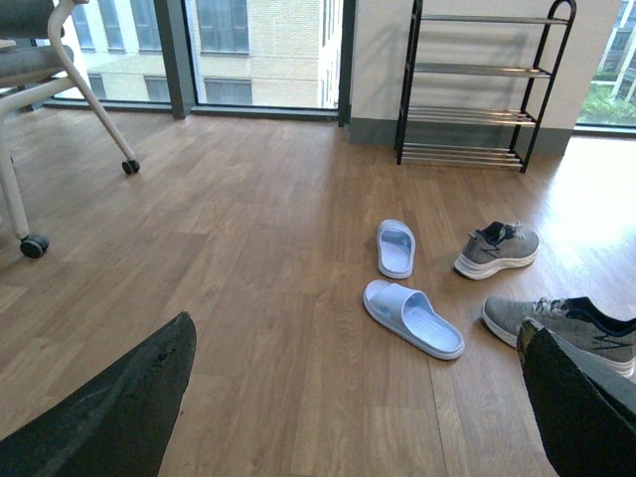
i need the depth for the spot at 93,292 87.0 cm
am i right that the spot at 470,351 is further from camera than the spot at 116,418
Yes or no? Yes
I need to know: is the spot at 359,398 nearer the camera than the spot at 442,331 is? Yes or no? Yes
